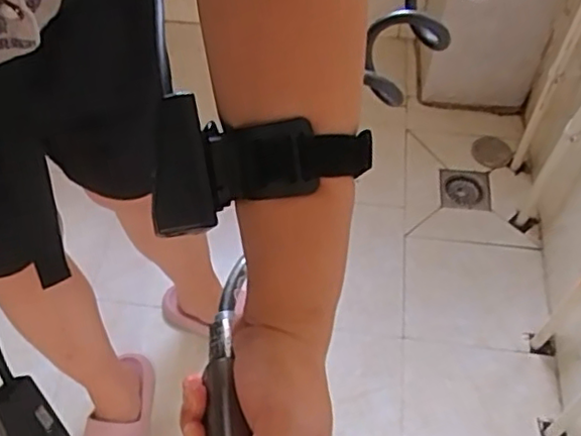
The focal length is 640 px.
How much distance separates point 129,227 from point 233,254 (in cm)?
21.1

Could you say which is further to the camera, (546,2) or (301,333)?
(546,2)

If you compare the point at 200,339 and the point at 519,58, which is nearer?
the point at 200,339

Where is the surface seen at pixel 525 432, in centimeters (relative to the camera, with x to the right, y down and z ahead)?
(38.4, 35.2, 107.1)

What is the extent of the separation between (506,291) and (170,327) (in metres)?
0.637

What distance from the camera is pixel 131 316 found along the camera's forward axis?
1191 mm

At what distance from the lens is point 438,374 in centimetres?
114.3

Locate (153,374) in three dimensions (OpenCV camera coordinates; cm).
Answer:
(-24.5, 28.1, 112.2)

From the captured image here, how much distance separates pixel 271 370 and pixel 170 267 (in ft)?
2.513

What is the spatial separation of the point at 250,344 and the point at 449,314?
0.967m

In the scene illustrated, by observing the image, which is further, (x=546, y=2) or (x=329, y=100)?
(x=546, y=2)

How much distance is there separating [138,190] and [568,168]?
0.856m

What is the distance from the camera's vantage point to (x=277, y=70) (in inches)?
11.59

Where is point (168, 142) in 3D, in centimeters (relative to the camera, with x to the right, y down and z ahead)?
(-6.2, -3.9, 32.2)

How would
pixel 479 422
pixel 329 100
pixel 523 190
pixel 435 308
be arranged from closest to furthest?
pixel 329 100 → pixel 479 422 → pixel 435 308 → pixel 523 190

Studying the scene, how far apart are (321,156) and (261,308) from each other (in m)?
0.081

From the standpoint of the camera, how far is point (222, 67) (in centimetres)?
31.7

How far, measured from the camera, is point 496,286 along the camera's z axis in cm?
123.8

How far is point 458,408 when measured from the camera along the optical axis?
43.40 inches

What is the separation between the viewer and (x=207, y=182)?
0.318 meters

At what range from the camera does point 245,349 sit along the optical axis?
311 mm

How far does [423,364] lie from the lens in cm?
115.9

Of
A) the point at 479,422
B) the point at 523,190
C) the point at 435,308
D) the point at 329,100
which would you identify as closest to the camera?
the point at 329,100
